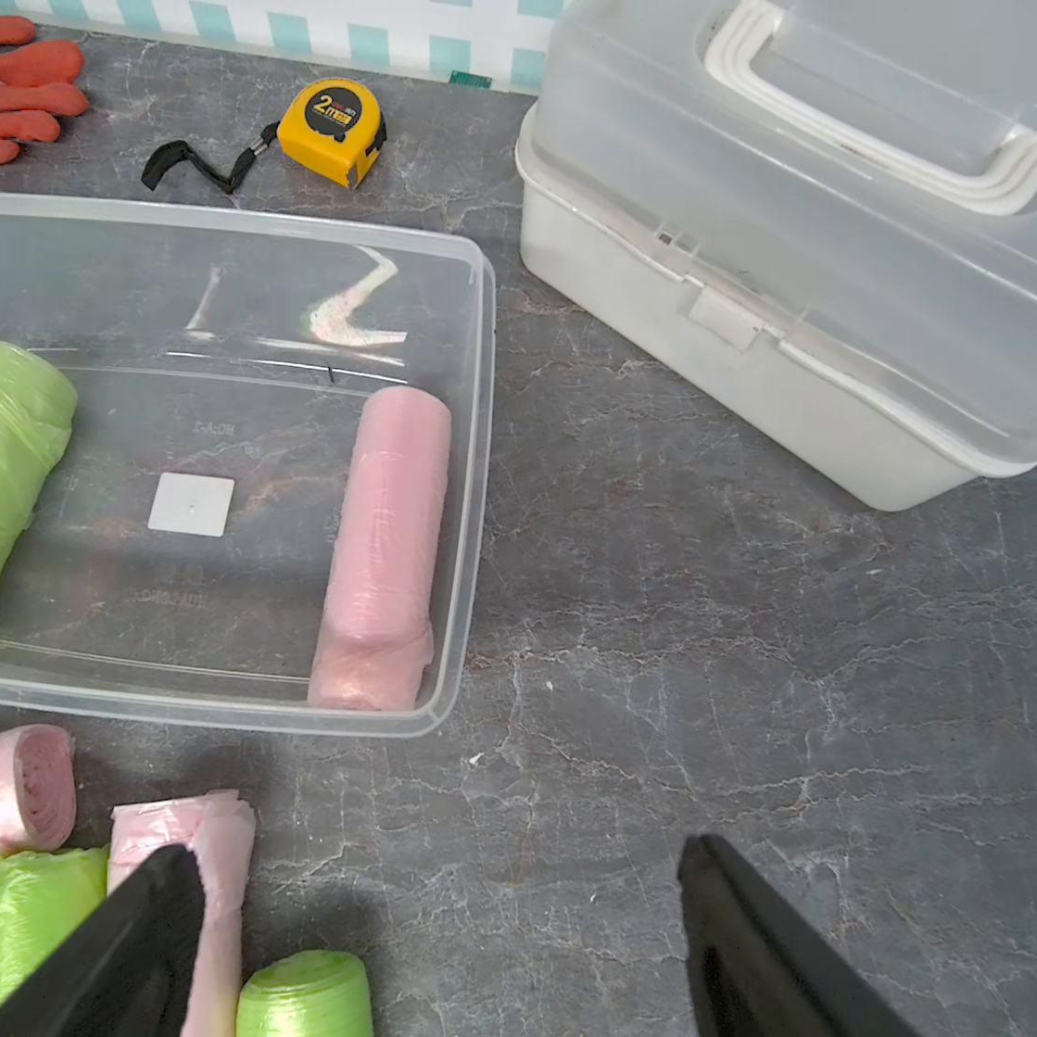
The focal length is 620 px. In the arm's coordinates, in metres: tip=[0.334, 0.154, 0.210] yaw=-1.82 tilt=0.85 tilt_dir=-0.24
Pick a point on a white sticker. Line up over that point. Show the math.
White sticker: at (191, 503)
Spot straight below the gripper: (441, 839)
Gap right in the picture ≈ -0.134 m
Gap up in the picture ≈ 0.151 m
Picture right, in the arm's axes = (cos(yaw), sin(yaw)) = (cos(-1.82), sin(-1.82)) = (-0.247, -0.969)
Picture up, in the arm's axes = (-sin(yaw), cos(yaw)) = (0.969, -0.247)
Move = gap right × picture right + gap up × picture up = -0.134 × (-0.247, -0.969) + 0.151 × (0.969, -0.247) = (0.179, 0.093) m
New position = tip + move = (0.334, 0.154) + (0.179, 0.093) = (0.513, 0.247) m
Distance to move = √(0.179² + 0.093²) = 0.202 m
Lined up before moving (within 0.02 m)? 0.202 ≥ 0.02, so no
